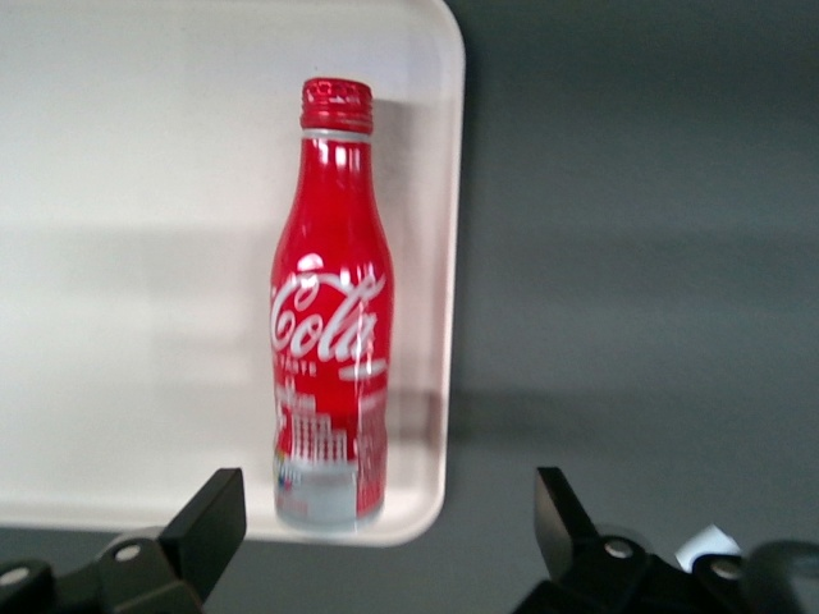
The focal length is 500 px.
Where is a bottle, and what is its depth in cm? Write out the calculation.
Position in the image: (330, 278)
Edge pixels: (332, 78), (332, 527)
Size in pixels = 527 − 78 = 449 px
Physical size ≈ 17.3 cm
Depth = focal length × physical size ÷ size in pixels = 500 × 17.3 ÷ 449 = 19.3 cm
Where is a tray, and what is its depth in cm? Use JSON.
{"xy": [149, 111], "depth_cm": 22.4}
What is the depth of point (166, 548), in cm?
10.6
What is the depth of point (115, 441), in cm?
26.4
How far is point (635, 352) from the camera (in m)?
0.24
